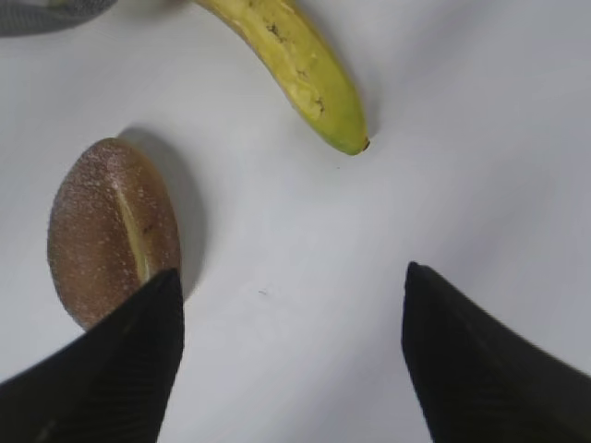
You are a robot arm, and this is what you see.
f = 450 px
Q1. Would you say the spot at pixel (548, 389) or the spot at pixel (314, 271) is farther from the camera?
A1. the spot at pixel (314, 271)

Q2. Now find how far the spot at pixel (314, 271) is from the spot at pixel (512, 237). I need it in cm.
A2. roughly 13 centimetres

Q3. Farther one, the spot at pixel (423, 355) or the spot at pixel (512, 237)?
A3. the spot at pixel (512, 237)

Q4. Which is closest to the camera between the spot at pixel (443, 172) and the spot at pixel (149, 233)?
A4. the spot at pixel (149, 233)

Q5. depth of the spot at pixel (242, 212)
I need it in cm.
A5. roughly 30 centimetres

